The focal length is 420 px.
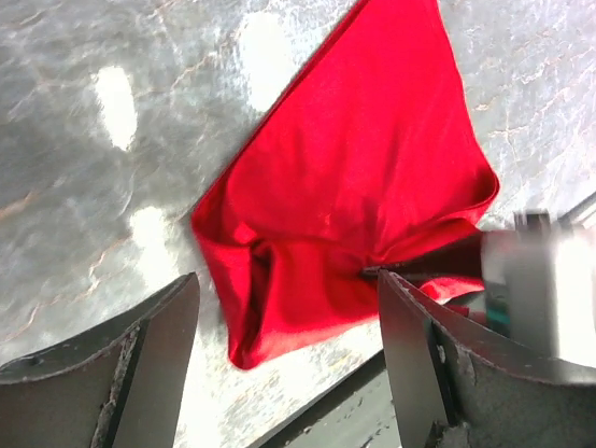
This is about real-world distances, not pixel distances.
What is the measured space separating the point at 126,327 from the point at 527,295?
3.80 inches

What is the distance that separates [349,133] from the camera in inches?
8.92

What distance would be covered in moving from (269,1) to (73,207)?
0.113 m

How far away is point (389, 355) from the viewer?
0.432 feet

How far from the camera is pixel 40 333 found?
154 millimetres

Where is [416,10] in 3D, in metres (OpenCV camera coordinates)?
(0.065, -0.117, 0.231)

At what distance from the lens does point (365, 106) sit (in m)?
0.229

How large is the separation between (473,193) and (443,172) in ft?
0.141

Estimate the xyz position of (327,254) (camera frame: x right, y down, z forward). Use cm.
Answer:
(1.6, 1.7, 23.5)

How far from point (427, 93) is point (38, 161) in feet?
0.698

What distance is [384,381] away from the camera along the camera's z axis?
34.3 centimetres

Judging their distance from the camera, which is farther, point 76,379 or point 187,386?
point 187,386

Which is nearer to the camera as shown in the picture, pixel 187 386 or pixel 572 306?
pixel 572 306

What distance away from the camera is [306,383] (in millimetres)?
274

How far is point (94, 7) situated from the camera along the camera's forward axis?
0.135 m

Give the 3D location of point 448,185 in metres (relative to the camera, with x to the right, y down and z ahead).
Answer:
(0.108, -0.027, 0.305)

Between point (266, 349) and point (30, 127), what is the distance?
5.03 inches

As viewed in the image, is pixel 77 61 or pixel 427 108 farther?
pixel 427 108

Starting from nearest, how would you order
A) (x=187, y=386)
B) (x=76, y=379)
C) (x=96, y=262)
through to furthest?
(x=76, y=379), (x=96, y=262), (x=187, y=386)

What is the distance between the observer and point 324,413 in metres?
0.301

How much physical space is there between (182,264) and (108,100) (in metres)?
0.074

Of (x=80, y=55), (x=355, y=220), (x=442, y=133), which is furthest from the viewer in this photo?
(x=442, y=133)

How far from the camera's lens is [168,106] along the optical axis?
160 millimetres
